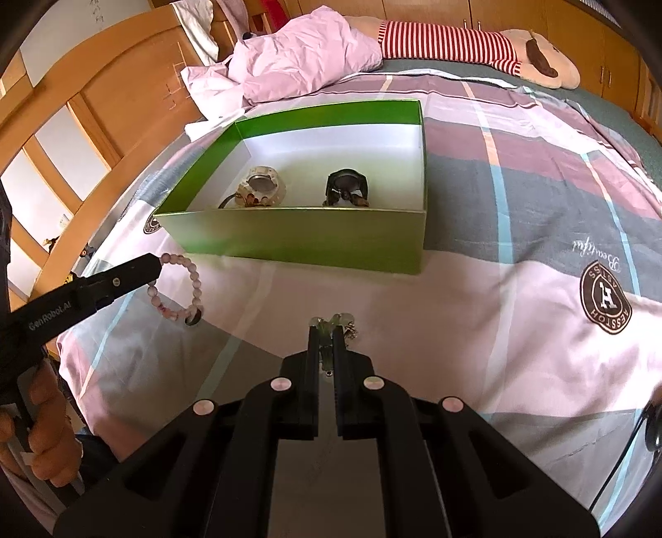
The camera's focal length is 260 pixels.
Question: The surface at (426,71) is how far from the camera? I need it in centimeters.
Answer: The surface at (426,71) sits about 47.4 centimeters away.

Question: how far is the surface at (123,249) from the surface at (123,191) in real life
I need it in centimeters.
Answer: ~21.8 centimeters

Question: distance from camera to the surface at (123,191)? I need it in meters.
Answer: It's 0.447 meters away.

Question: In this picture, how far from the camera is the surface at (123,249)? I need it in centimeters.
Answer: 34.9 centimeters from the camera.

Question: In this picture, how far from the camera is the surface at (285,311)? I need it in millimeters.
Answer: Around 213 millimeters.

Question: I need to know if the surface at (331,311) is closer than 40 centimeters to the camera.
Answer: yes

